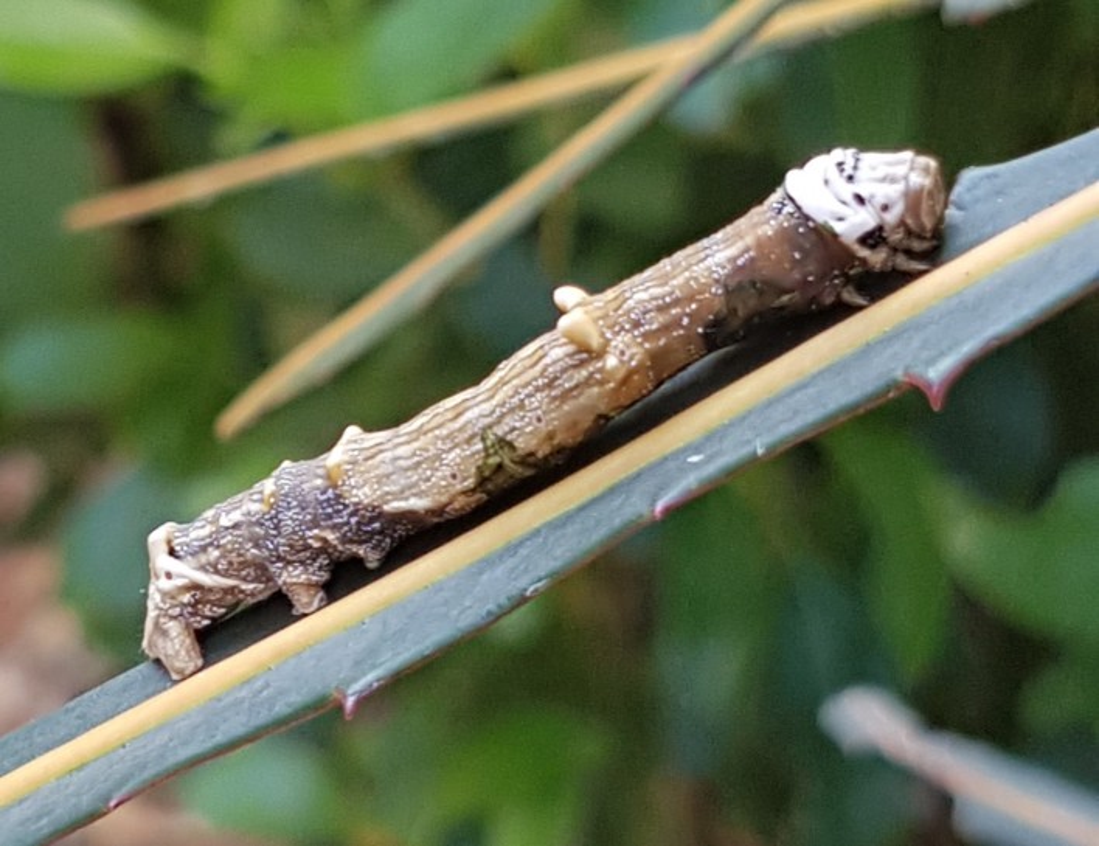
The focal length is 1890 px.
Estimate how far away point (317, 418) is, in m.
0.128
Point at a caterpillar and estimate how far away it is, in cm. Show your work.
Pixel: (539, 391)
Edge pixels: (148, 621), (936, 168)
Size in the image = √((936 - 148)² + (621 - 168)²) = 909 px
True size ≈ 4.2 cm
Distance from the camera = focal length × true size / size in the image = 1890 × 4.2 / 909 = 8.7 cm
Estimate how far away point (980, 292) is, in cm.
7.4
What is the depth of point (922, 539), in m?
0.105
